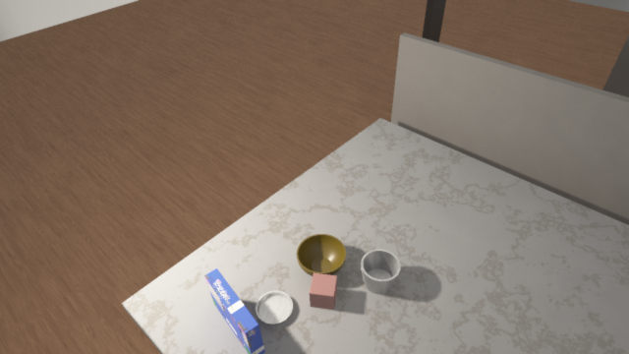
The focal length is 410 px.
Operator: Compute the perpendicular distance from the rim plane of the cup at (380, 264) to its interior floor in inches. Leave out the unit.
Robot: 1.8
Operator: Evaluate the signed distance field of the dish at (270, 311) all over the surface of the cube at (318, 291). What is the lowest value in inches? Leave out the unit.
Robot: 1.1
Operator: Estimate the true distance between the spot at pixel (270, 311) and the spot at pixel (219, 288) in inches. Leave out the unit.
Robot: 4.3
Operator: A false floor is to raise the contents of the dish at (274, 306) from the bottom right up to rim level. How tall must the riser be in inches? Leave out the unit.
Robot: 0.3
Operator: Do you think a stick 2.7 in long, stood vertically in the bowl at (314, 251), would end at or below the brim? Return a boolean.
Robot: False
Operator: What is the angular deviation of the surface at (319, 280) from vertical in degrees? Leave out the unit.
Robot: 90
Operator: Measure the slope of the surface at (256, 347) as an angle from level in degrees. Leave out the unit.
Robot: 90
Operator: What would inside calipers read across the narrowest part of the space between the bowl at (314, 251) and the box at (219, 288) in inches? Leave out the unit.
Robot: 5.0
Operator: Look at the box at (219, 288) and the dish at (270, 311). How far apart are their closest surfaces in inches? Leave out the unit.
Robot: 0.9
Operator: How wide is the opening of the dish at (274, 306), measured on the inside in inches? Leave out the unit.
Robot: 2.3
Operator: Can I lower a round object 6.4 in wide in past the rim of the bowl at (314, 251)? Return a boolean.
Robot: False
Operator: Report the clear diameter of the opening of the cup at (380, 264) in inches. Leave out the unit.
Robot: 2.4
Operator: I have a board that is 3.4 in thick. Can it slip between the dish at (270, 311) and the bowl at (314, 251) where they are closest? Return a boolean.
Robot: False
